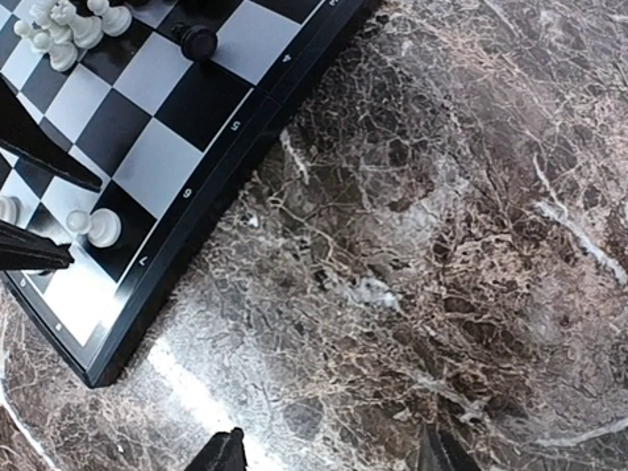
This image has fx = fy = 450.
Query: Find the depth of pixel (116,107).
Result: Pixel (116,107) sits about 18.3 cm away.
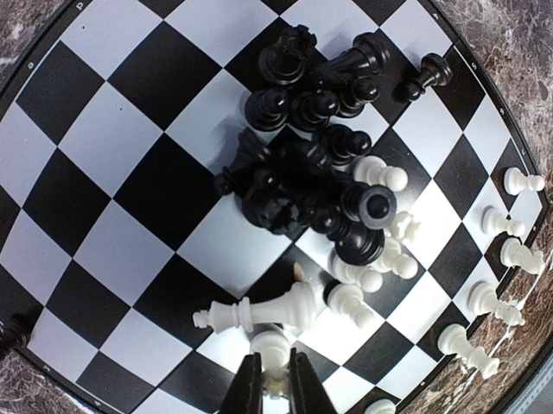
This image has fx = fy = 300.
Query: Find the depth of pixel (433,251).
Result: Pixel (433,251) sits about 12.8 cm away.
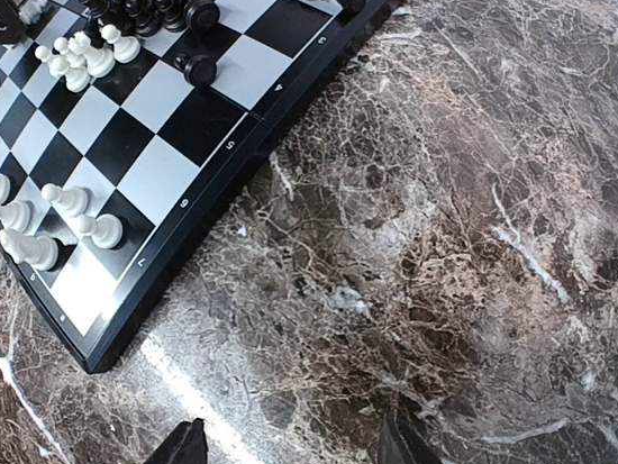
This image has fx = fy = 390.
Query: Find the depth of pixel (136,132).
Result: Pixel (136,132) sits about 16.9 cm away.
